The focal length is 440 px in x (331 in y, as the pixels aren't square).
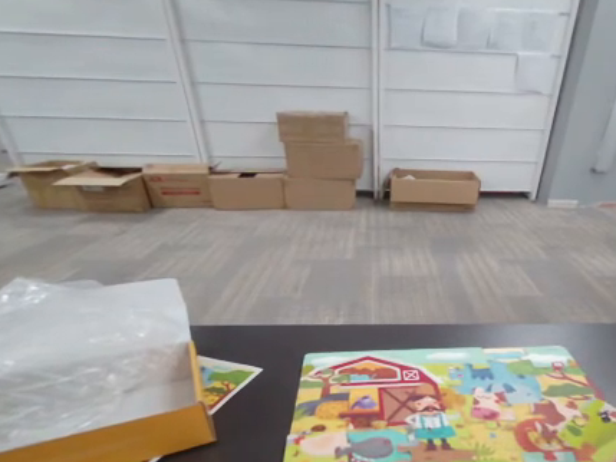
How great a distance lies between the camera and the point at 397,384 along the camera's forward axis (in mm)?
431

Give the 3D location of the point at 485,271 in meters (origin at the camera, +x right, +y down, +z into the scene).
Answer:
(0.802, 0.237, 1.891)

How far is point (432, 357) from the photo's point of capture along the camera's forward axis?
0.47 metres

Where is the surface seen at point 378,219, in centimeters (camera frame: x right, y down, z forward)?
(44.7, -9.2, 275.2)

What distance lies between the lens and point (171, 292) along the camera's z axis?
0.57m

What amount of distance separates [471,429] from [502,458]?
0.04m

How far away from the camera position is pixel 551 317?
147.1cm

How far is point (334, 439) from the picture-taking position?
367mm

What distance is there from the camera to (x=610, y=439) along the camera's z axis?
0.27 m

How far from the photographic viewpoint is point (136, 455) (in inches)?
14.70

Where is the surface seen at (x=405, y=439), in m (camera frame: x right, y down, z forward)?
(0.083, 0.240, 0.354)

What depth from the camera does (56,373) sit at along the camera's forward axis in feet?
1.34

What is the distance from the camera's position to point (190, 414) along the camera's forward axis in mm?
372

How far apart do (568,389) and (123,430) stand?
409 millimetres
